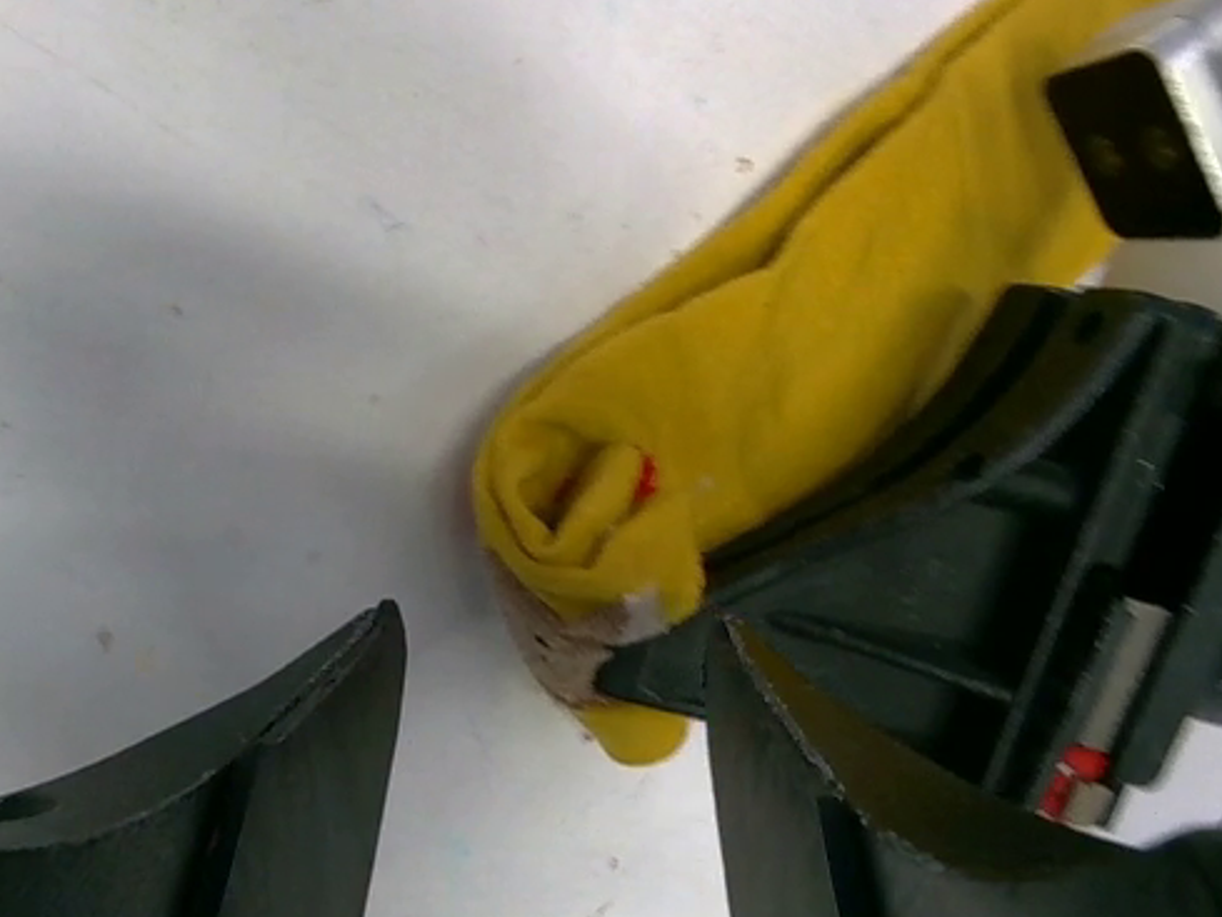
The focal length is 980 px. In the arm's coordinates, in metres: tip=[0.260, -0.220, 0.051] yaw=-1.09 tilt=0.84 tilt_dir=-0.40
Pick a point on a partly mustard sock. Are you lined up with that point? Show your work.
Partly mustard sock: at (808, 326)
Going straight down, the gripper lands at: (418, 551)
Error right in the picture ≈ 0.081 m
Error up in the picture ≈ 0.034 m
Picture right, in the arm's axes = (cos(yaw), sin(yaw)) = (cos(-1.09), sin(-1.09)) = (0.462, -0.887)
Picture up, in the arm's axes = (-sin(yaw), cos(yaw)) = (0.887, 0.462)
Move = error right · picture right + error up · picture up = 0.081 · (0.462, -0.887) + 0.034 · (0.887, 0.462) = (0.068, -0.056) m
Target = tip + move = (0.260, -0.220) + (0.068, -0.056) = (0.328, -0.276) m
Length of the move = √(0.068² + (-0.056)²) = 0.088 m
Lined up (within 0.02 m)? 0.088 ≥ 0.02, so no
